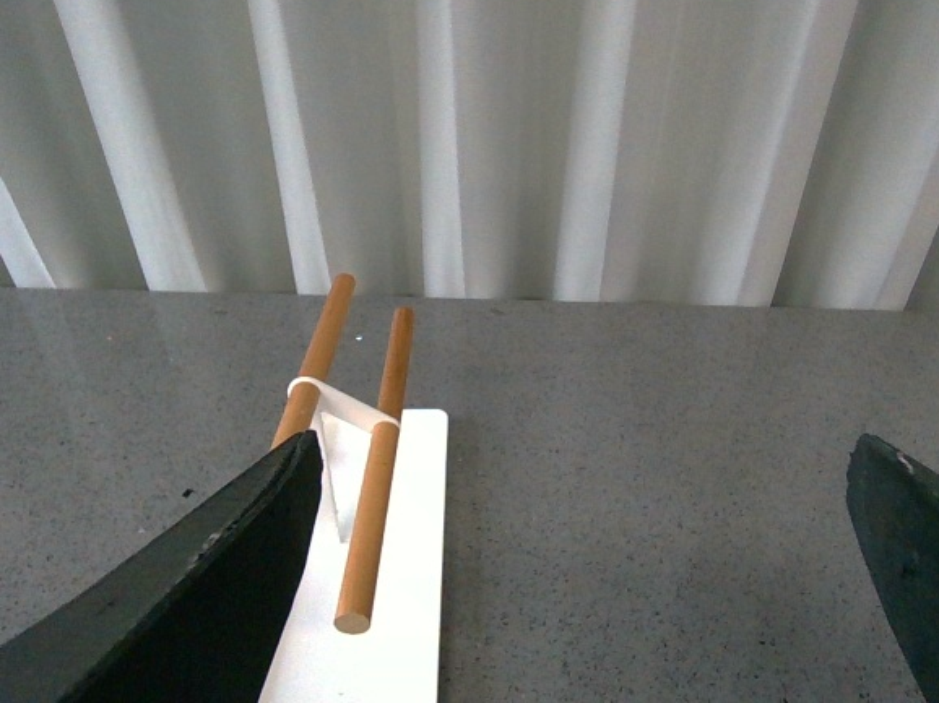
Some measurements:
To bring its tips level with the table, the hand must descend 27.3 cm.
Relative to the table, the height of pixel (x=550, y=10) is 28.9 cm.
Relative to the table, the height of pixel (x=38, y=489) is 0.0 cm.
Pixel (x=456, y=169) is 15.2 cm above the table.
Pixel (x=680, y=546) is 0.0 cm above the table.
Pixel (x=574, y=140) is 17.9 cm above the table.
